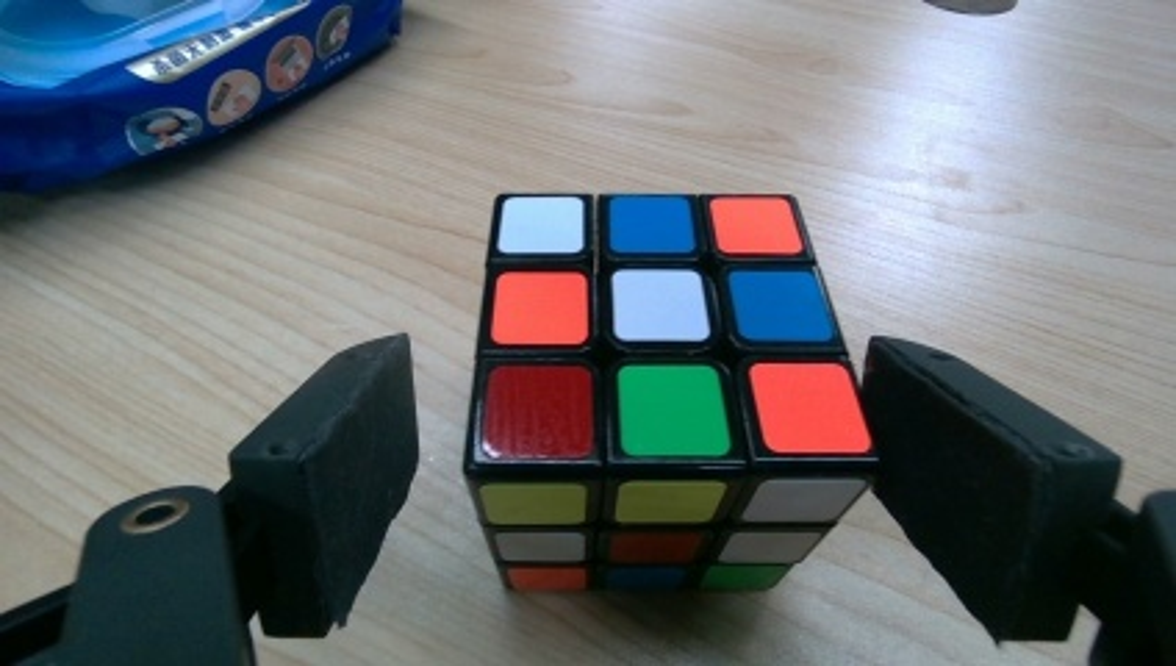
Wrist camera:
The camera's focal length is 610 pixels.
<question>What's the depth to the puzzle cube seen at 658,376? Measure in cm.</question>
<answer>7.5 cm.</answer>
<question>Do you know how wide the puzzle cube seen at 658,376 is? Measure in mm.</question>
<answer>47 mm.</answer>
